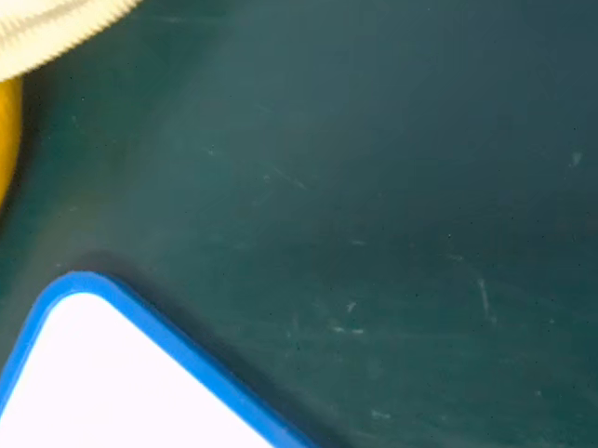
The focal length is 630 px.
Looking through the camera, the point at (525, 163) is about 0.133 m away.
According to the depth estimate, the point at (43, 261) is 0.183 m from the camera.
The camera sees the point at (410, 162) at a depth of 0.143 m.
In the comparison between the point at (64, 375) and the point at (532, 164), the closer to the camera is the point at (532, 164).
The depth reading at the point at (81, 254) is 0.178 m.
